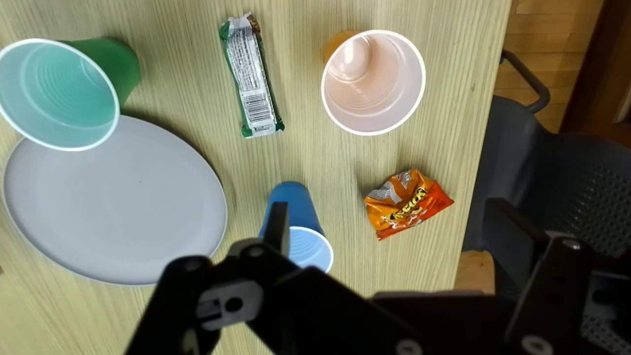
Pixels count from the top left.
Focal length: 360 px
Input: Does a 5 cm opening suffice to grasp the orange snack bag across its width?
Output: no
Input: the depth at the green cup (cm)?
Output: 35.7 cm
